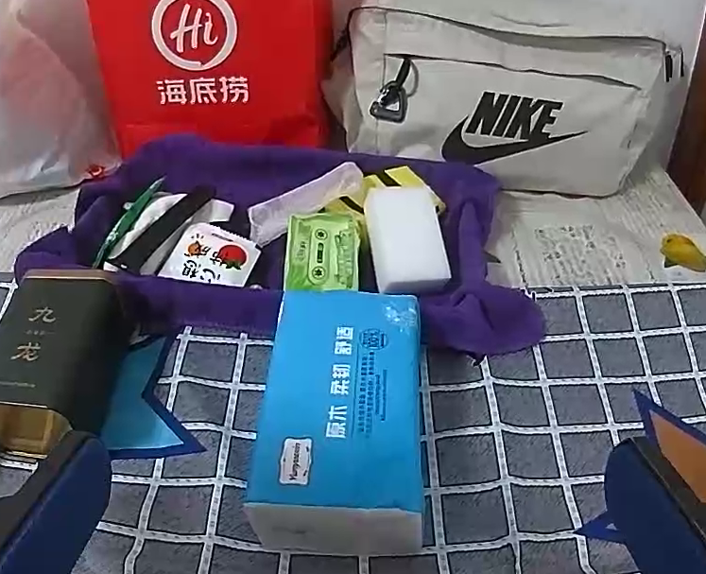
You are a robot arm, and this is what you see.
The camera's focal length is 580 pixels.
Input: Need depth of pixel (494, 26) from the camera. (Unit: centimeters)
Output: 50.2cm.
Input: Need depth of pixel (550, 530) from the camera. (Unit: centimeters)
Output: 29.9cm.
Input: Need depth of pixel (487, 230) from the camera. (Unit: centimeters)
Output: 48.7cm.
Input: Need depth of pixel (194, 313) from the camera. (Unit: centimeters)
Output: 41.2cm.
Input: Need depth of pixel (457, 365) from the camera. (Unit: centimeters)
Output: 39.7cm.
